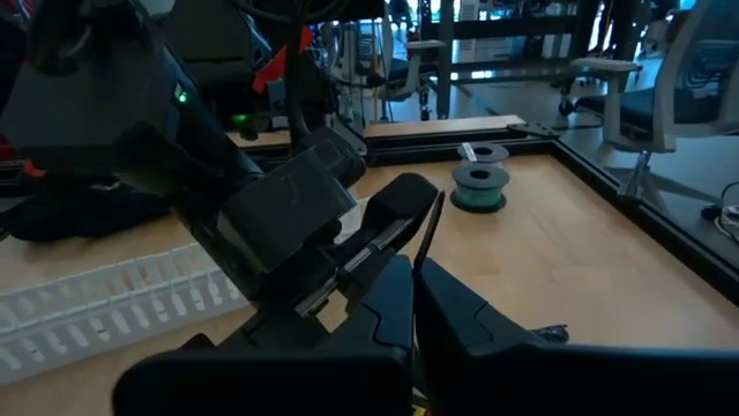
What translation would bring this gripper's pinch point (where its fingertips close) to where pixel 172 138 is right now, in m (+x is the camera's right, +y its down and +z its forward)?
(-0.092, -0.048, 0.042)

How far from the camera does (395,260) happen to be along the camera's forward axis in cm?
10.1

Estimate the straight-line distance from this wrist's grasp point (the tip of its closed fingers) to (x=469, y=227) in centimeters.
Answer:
34.0

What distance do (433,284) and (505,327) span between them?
22mm

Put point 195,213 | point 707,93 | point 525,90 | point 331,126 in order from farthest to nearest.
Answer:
1. point 525,90
2. point 707,93
3. point 331,126
4. point 195,213

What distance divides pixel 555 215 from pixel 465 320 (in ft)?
1.409

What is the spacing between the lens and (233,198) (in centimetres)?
15.7

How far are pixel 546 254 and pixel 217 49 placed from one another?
0.354 m

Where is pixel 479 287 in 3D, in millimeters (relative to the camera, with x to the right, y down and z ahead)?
(101, 74, 355)

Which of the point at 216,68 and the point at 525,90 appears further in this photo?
the point at 525,90

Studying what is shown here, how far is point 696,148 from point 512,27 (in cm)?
147.0

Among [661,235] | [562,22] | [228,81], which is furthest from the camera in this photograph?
[562,22]

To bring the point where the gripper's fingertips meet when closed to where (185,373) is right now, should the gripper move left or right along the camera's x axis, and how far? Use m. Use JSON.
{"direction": "left", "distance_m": 0.029}

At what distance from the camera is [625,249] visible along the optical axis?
0.390m

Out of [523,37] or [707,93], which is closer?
[707,93]

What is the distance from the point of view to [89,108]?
137 millimetres

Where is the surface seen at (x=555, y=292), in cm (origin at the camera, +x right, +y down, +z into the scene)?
(17.0, 7.7, 34.6)

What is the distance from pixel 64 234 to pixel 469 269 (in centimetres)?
45.5

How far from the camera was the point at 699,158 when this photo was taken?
7.468ft

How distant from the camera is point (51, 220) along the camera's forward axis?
0.413 meters

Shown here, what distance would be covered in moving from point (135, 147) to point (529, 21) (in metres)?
3.156

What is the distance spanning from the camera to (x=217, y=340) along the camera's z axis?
30.5cm

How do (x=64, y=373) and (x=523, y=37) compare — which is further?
(x=523, y=37)

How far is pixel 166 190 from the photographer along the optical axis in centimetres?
17.5

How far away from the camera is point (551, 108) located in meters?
3.117

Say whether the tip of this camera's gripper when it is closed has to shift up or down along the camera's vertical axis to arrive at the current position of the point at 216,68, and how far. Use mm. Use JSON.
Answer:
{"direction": "up", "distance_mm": 114}

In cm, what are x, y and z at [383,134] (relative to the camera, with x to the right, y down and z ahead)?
(2.0, -13.7, 68.6)
